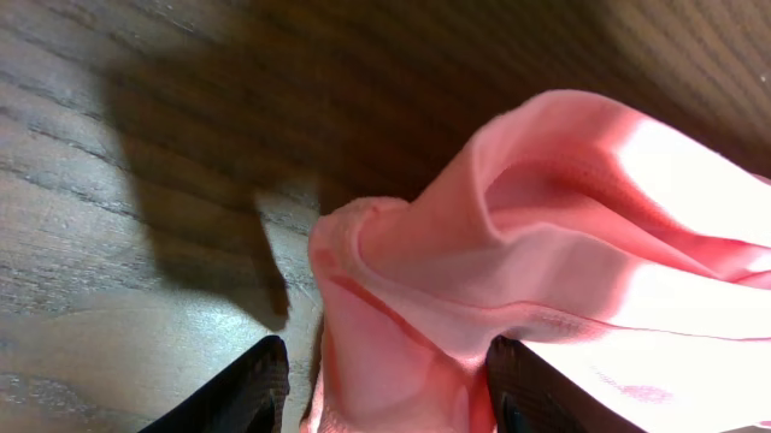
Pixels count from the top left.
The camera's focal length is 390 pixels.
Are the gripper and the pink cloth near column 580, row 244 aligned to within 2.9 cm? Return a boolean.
False
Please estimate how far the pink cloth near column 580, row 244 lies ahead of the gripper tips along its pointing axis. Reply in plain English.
In the pointing direction, the distance still to close between the jaws and the pink cloth near column 580, row 244 is 1.4 cm.
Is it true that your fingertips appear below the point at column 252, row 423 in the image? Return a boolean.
False.
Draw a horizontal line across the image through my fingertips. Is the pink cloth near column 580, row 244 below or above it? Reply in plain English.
The pink cloth near column 580, row 244 appears above the fingertips in the image.
